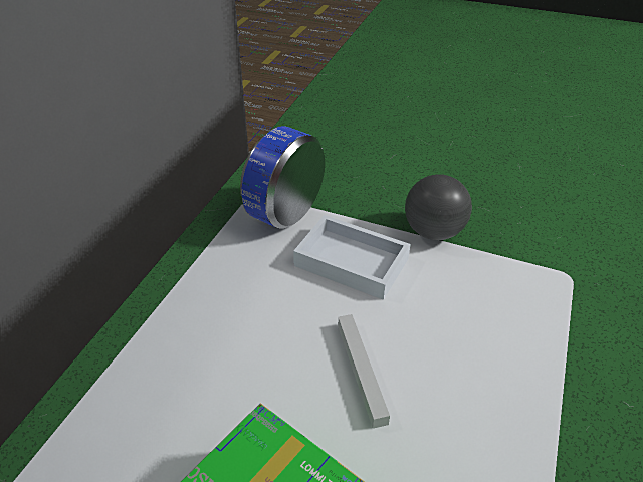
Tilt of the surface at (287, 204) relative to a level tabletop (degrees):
90
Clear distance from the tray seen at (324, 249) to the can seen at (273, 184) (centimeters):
2
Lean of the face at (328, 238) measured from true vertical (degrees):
89
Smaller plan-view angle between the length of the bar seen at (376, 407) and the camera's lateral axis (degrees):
76
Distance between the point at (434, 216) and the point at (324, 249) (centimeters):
10
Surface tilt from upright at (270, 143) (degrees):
74
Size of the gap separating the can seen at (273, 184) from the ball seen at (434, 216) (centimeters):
8
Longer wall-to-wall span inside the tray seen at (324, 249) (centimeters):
7
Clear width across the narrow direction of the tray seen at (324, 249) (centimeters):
4
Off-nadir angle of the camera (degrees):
48
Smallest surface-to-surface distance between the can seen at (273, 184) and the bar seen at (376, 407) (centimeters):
11
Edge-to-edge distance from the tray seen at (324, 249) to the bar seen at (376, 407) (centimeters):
3
